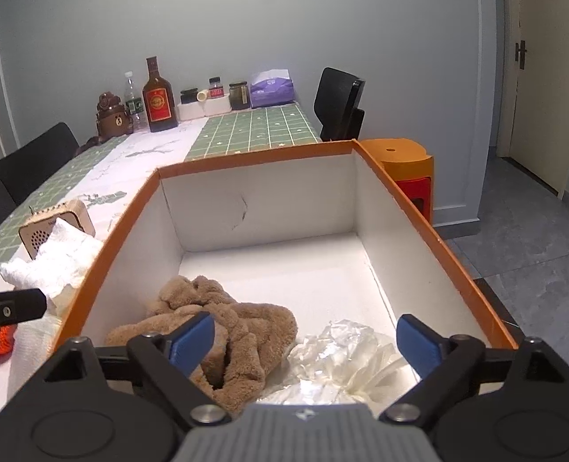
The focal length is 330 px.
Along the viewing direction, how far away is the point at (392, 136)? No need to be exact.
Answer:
126 centimetres.
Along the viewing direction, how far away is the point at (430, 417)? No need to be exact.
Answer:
5 centimetres.
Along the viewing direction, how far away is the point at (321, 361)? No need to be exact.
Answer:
17 centimetres.
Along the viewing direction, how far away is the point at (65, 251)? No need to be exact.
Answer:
31 centimetres.
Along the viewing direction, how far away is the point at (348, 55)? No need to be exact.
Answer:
108 centimetres.
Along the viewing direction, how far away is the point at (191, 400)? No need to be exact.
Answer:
6 centimetres.
